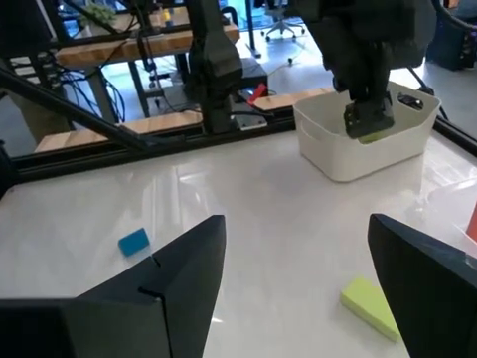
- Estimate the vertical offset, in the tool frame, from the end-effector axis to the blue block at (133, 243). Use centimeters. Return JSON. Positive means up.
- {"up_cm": -15.0}
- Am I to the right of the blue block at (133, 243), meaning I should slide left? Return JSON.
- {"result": true}
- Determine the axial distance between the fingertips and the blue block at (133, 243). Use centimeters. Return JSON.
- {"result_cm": 22.9}
